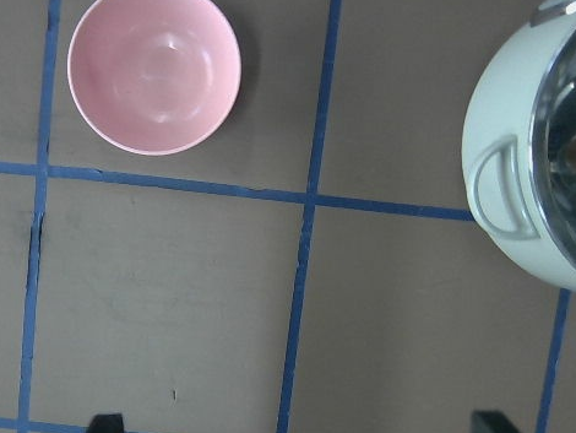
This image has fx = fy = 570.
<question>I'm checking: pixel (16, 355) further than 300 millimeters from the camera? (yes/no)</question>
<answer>yes</answer>
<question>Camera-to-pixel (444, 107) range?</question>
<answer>about 505 millimeters</answer>
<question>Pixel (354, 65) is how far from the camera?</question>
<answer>about 499 millimeters</answer>
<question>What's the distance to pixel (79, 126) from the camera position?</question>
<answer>about 492 millimeters</answer>
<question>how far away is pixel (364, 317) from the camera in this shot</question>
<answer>about 519 millimeters</answer>
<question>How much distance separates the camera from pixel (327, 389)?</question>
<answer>about 524 millimeters</answer>
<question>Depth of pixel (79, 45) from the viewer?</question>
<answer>about 466 millimeters</answer>
